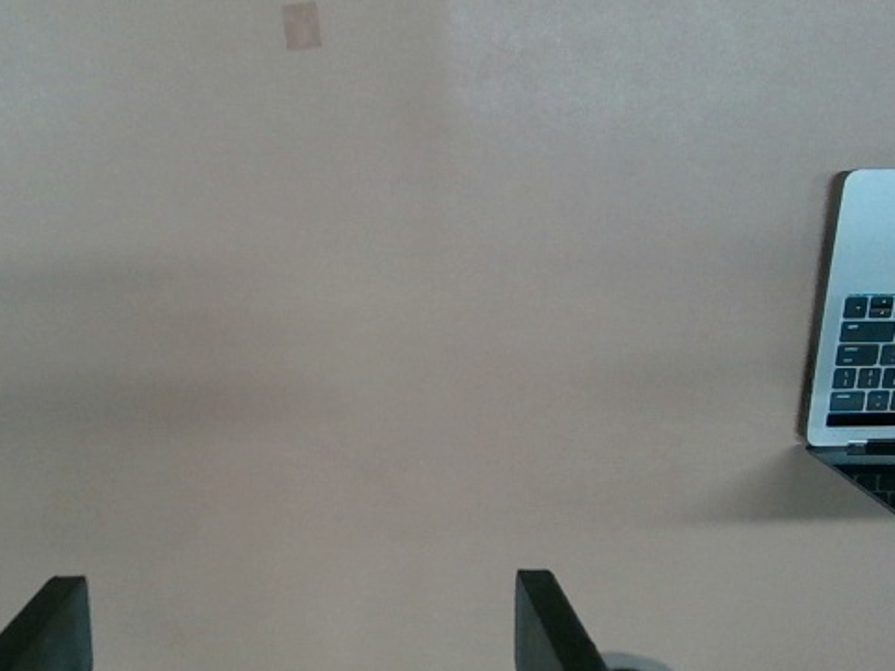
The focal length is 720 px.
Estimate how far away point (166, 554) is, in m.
0.579
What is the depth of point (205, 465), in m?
0.561
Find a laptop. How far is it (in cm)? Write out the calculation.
Pixel: (873, 391)
Edge pixels: (872, 170), (872, 495)
Span in the image = 495 − 170 = 325 px
True span ≈ 22.7 cm
Depth = focal length × true span / span in the image = 720 × 22.7 / 325 = 50.3 cm
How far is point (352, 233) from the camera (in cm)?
51.8
